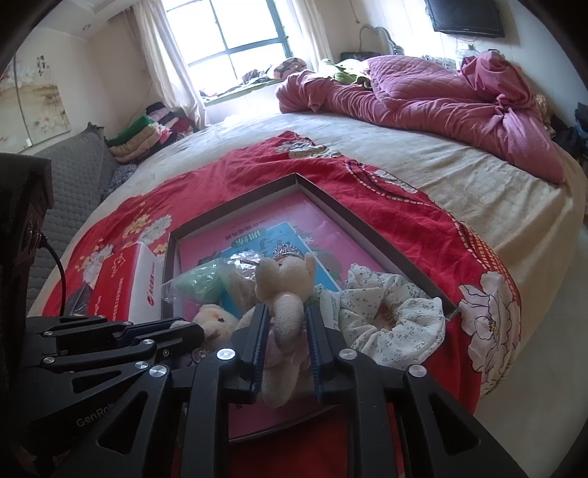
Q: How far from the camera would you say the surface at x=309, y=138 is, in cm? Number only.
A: 60.6
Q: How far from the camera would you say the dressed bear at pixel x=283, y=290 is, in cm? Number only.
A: 14.8
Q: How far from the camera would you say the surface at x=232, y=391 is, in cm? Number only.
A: 6.4
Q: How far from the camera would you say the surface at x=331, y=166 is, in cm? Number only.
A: 37.2
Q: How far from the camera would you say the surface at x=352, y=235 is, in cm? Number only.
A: 25.3
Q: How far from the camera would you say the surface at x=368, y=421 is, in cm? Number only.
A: 4.6
